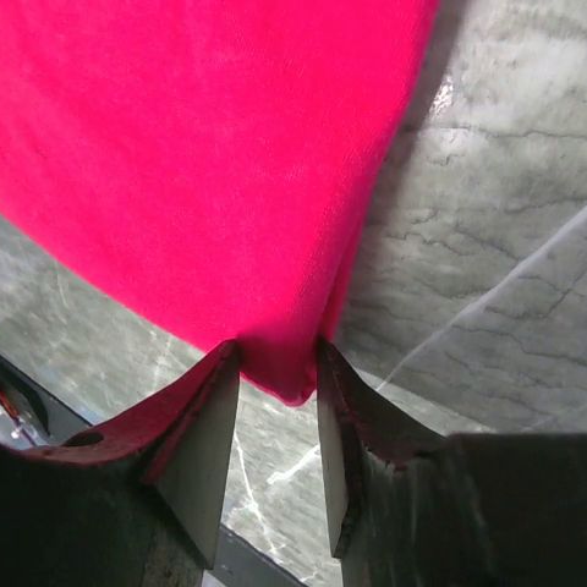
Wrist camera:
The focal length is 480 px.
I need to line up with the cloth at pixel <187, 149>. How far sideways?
left: 1 inch
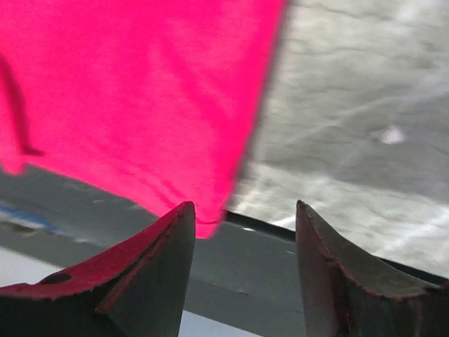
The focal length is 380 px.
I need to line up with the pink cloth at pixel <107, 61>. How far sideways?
left: 2 inches
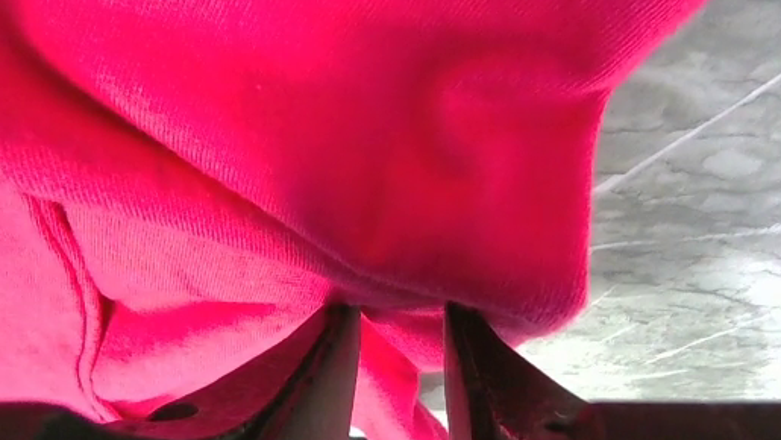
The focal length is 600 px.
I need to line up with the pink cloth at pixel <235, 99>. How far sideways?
left: 1 inch
